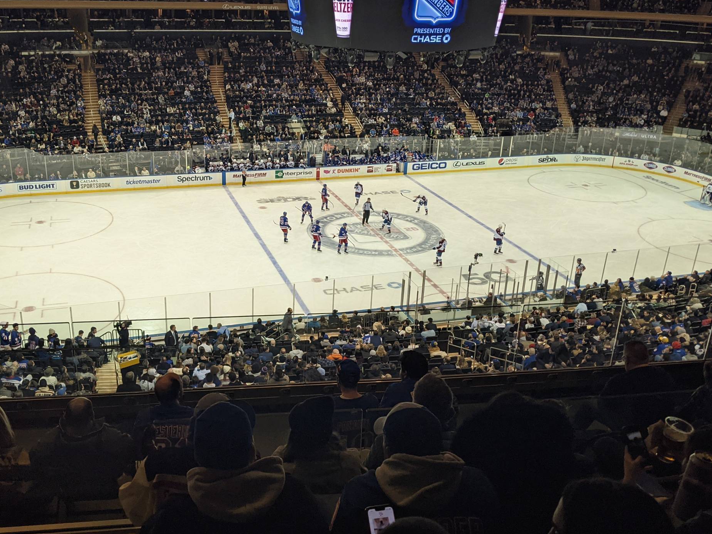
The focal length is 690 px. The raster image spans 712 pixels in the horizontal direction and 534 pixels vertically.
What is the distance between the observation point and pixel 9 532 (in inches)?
154

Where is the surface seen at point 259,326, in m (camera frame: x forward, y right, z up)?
(15.74, -2.21, -1.36)

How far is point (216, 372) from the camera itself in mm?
10659

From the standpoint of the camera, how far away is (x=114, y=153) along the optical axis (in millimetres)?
31753

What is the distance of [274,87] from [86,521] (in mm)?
39859

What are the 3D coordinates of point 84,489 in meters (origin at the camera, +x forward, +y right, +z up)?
(4.24, -1.67, -1.36)

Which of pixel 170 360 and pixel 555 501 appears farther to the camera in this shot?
pixel 170 360

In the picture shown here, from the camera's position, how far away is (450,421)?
4.85 metres

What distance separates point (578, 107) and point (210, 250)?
3032 centimetres

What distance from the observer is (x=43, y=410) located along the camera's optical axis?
16.5ft

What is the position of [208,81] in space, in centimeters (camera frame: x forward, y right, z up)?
(4119, -888, 1117)

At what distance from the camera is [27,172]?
3032 centimetres

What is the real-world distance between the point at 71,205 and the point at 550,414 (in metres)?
29.4

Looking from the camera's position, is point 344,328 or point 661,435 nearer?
point 661,435

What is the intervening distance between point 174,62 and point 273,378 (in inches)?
1338

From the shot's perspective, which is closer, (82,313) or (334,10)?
(82,313)

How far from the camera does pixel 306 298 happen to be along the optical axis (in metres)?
19.7

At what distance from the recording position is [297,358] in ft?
41.5

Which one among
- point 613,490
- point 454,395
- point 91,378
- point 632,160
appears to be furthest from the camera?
point 632,160

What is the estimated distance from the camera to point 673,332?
12.4 metres

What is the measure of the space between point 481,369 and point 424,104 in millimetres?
32653

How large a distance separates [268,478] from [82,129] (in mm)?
35668

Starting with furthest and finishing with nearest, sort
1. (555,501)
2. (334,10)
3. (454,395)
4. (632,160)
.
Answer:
(632,160)
(334,10)
(454,395)
(555,501)
